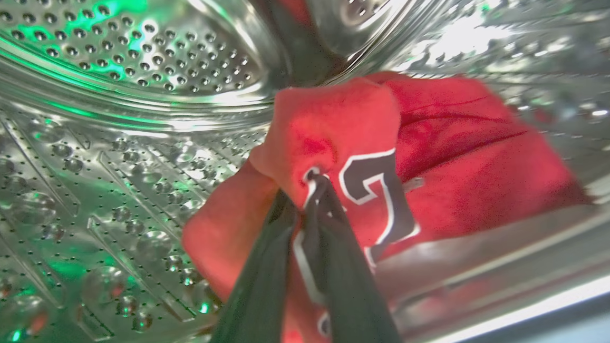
For this image, determine the depth of pixel column 411, row 285. (Unit: metres) A rough figure will do.
0.15 m
Of the two, pixel column 555, row 337 and pixel column 405, row 248, which one is farther back?
Pixel column 405, row 248
Which is nearer to the camera, would you say: pixel column 515, row 256 or pixel column 463, row 147?
Pixel column 515, row 256
Please tell me the depth of the red jersey at column 450, row 165 as seen from the camera. (Unit: metres) A rough figure will do.
0.19 m
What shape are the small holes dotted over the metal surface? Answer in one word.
Round
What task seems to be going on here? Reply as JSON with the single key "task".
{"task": "handling laundry in a washing machine or dryer"}
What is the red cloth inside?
The red cloth is inside a shiny metal drum.
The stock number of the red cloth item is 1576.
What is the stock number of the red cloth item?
The stock number of the red cloth item is 1576.
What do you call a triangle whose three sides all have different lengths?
A scalene triangle
